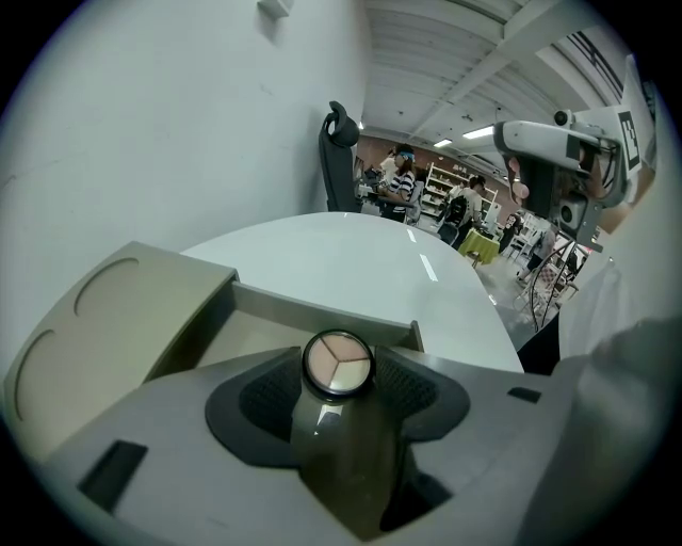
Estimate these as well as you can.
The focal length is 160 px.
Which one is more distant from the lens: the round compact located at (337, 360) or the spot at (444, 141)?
spot at (444, 141)
